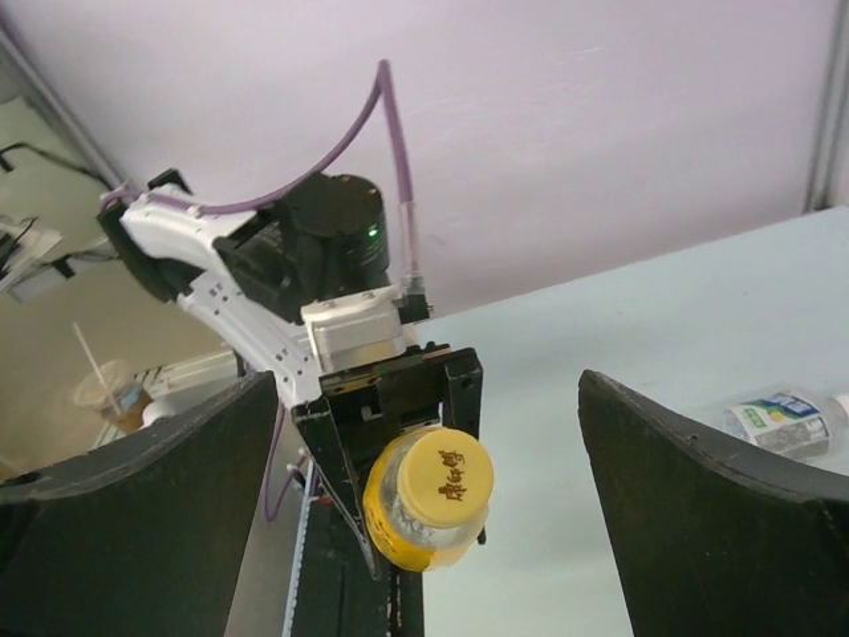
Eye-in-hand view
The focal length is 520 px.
How far would my fingertips travel in a straight line to get to the little yellow cap at [449, 486]?
A) 6.4 cm
B) 4.3 cm
B
